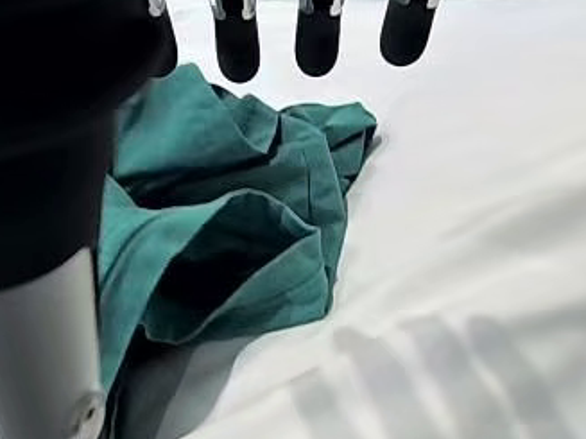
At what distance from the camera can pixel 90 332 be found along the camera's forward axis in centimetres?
7.6

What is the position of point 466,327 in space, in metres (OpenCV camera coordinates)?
(0.054, 0.033, 0.180)

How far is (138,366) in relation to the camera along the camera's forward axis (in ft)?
0.686

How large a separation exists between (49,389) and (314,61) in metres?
0.129

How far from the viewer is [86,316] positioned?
7.4cm

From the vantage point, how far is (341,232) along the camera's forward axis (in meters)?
0.230

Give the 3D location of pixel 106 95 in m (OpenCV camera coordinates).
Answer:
(-0.019, -0.012, 0.055)

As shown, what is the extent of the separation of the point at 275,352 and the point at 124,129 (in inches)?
4.38

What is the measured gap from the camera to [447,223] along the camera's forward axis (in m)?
0.214

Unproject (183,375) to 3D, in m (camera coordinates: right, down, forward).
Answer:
(-0.038, 0.054, 0.198)

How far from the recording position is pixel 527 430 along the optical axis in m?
0.169

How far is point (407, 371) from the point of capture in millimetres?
173

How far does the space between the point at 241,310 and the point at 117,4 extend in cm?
16.1

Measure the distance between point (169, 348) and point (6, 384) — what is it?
0.144 meters

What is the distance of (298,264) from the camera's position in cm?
20.3

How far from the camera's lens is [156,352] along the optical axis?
211 millimetres
